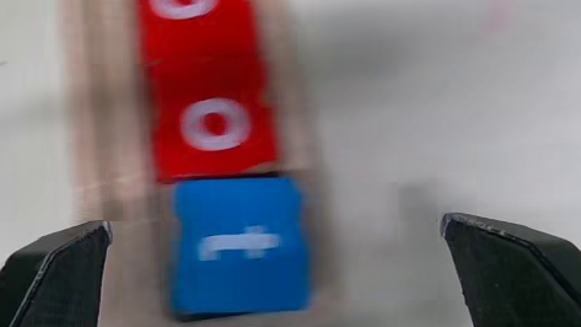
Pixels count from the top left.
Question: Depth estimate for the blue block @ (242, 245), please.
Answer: The depth is 0.122 m.

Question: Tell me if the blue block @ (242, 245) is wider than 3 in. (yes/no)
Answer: no

